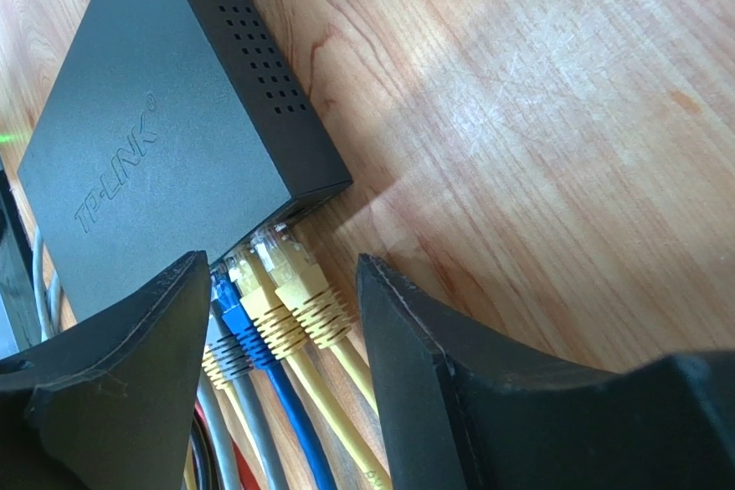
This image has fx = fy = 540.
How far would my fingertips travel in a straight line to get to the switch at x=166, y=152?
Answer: Around 54 millimetres
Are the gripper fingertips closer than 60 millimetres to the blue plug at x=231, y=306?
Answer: Yes
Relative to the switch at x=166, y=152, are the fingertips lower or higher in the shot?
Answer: Lower
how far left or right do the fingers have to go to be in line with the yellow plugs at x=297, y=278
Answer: Right by 2 millimetres
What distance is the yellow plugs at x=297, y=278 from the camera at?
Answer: Around 153 millimetres
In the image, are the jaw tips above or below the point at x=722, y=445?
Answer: Above
